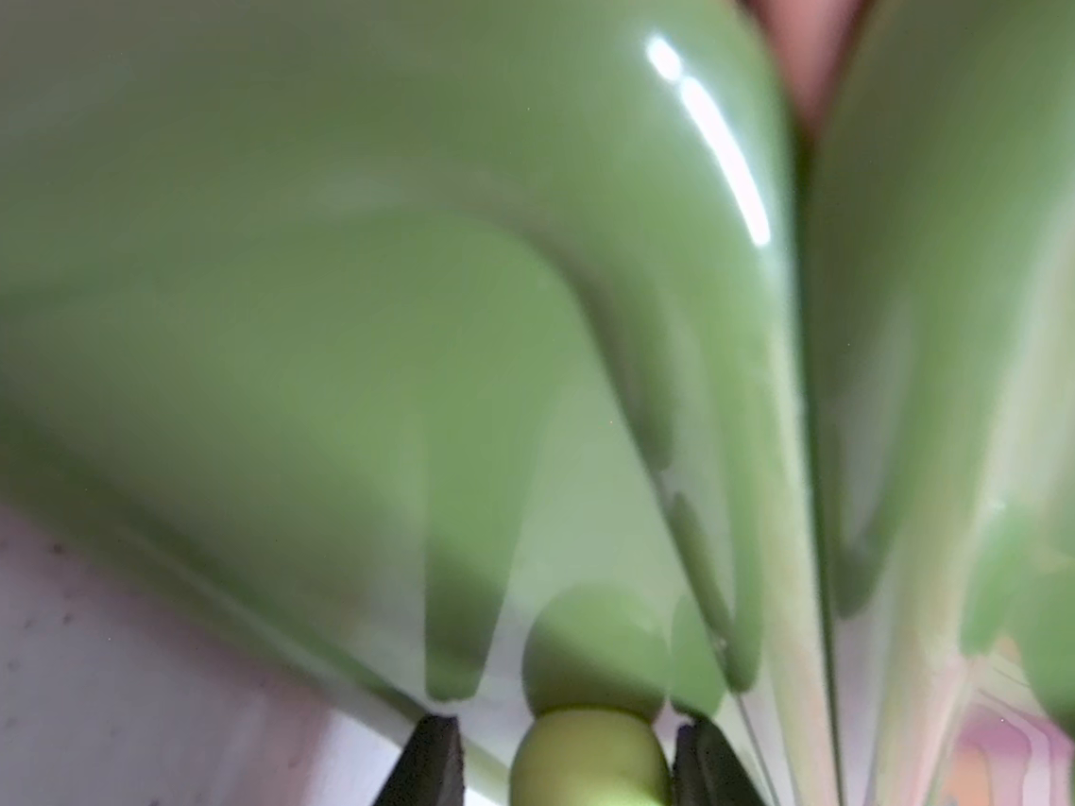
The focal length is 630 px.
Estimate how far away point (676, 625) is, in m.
0.076
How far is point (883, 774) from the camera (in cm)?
9.9
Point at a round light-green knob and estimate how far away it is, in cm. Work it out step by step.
Location: (592, 774)
Edge pixels: (508, 804), (669, 804)
Size in pixels = 669 - 508 = 161 px
True size: about 2.3 cm
Distance = focal length * true size / size in pixels = 630 * 2.3 / 161 = 9.0 cm
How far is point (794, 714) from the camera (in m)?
0.089
